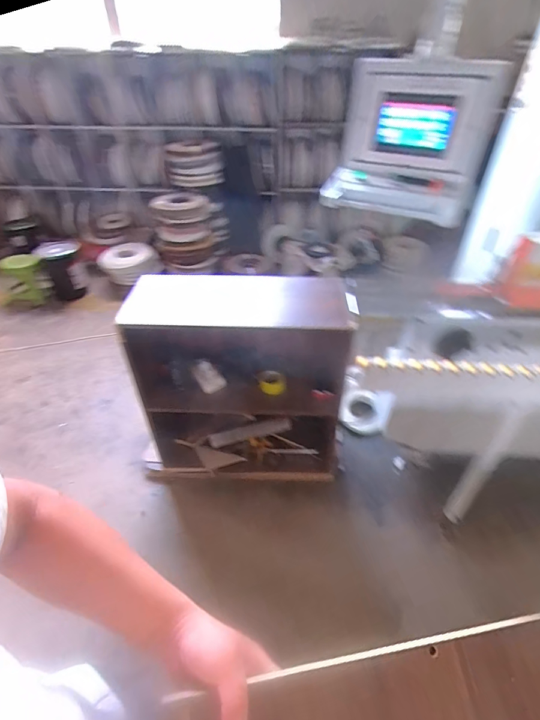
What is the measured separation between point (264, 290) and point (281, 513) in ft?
3.311

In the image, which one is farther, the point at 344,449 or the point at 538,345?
the point at 344,449

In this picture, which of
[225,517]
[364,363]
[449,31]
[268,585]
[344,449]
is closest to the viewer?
[364,363]

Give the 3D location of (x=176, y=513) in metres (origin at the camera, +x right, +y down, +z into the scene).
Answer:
(-0.432, 0.708, 1.665)

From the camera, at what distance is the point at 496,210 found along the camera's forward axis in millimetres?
1599

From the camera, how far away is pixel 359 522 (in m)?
1.627

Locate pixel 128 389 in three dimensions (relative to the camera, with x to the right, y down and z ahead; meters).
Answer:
(-0.840, 0.176, 2.149)

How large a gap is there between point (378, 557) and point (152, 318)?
141.7cm

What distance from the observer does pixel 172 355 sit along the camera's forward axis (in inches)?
59.89

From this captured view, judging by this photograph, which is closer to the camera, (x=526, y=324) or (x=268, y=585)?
(x=526, y=324)

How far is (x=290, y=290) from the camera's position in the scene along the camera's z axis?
1.501 m

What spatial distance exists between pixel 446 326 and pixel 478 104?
0.779 metres

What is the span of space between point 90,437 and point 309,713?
1771 mm

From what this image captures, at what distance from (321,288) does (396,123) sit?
25.08 inches

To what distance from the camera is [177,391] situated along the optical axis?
1.492 metres

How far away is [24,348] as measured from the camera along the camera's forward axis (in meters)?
2.394

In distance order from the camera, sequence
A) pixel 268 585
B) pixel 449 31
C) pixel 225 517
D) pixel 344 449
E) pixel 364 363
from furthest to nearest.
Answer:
pixel 344 449 > pixel 225 517 > pixel 268 585 > pixel 449 31 > pixel 364 363

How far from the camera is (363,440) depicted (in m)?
1.863

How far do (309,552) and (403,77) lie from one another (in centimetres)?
185.5

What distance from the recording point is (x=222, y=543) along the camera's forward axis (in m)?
1.605

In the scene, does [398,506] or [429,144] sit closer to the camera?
[429,144]

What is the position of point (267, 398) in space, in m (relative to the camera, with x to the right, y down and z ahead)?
(-0.009, 0.160, 1.519)

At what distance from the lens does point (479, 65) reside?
116.7 cm
